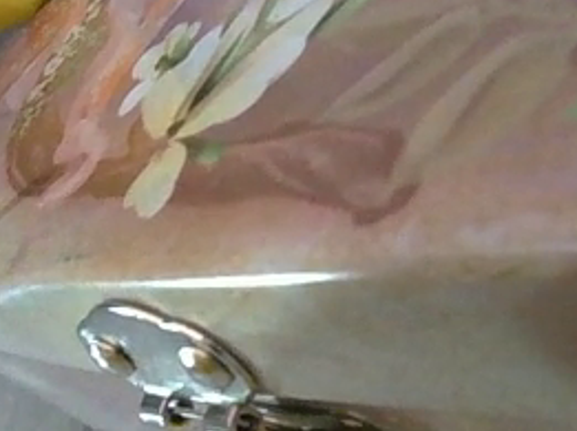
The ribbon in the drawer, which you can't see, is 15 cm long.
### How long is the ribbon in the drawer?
The ribbon in the drawer is 15 cm long.

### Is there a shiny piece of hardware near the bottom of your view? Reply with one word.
Yes

### How far off is the surface at (74,191) from the silver hasp at (186,368)? Measure in millimeters. Answer in a sentence.
The estimated distance from the surface at (74,191) to the silver hasp at (186,368) is 25 millimeters.

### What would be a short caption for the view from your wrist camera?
Floral box with metal fitting

### The silver hasp at (186,368) — depth? Measure in millimeters. Answer in a sentence.
From the look of it, the silver hasp at (186,368) is 72 millimeters from the camera.

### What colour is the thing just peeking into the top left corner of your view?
It is yellow.

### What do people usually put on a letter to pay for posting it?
A postage stamp

### Which is at a greater distance from the camera, the surface at (54,423) or the surface at (206,166)? Answer in a sentence.
Comparing how far the surface at (54,423) and the surface at (206,166) are from the camera, the farther is the surface at (54,423).

